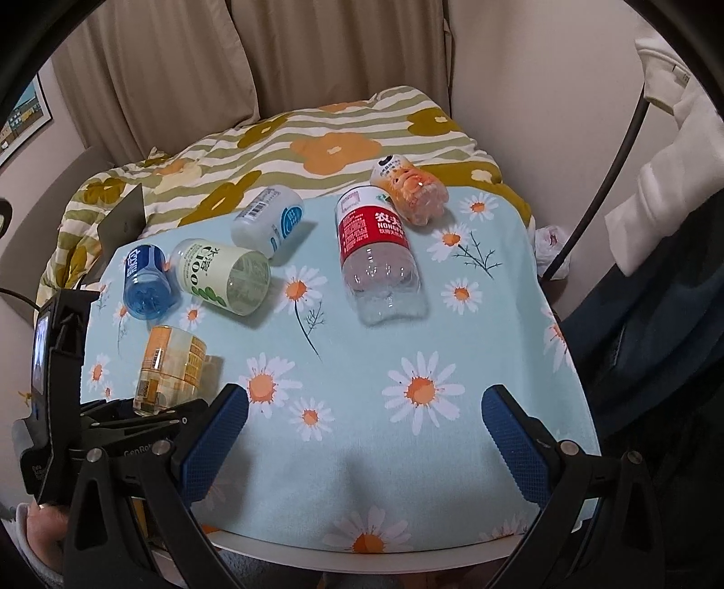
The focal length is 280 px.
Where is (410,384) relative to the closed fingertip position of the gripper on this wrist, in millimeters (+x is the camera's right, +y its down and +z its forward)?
(37, 24, 86)

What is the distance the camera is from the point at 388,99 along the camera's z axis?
1.001 meters

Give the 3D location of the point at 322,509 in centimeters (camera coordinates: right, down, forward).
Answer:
(-3.0, 14.9, 16.6)

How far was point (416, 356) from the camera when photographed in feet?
0.745

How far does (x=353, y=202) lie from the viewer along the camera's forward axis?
0.836 feet

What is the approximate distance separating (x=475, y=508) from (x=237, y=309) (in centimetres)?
26.1

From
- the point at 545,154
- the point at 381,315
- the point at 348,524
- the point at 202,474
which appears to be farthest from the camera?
the point at 545,154

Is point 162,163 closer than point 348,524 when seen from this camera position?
No

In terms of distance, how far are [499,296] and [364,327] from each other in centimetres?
13.5

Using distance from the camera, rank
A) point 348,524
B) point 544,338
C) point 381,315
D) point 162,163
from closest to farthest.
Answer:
point 348,524 < point 544,338 < point 381,315 < point 162,163

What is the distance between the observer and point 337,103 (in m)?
1.115

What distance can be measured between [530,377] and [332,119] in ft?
3.865

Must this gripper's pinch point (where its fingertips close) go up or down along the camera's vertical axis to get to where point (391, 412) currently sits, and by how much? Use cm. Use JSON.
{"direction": "down", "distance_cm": 4.4}

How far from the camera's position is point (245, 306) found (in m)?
0.250

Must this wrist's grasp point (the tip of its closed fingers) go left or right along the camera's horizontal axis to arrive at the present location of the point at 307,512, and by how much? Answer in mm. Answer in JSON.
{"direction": "left", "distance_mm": 43}

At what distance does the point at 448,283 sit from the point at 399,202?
101 mm

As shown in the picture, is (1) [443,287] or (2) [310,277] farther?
(2) [310,277]

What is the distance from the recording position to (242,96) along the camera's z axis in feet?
3.252

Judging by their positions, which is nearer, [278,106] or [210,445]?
[210,445]

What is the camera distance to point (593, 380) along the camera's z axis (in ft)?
0.633

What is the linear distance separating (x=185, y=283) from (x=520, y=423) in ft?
0.971

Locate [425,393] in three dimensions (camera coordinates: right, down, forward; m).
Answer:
(0.049, 0.066, 0.210)

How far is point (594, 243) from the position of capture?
476 mm

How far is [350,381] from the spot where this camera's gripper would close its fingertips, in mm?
96

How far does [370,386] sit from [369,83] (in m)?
1.584

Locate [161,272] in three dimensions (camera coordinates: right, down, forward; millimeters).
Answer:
(-244, -43, 270)

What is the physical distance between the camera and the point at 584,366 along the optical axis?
0.199 metres
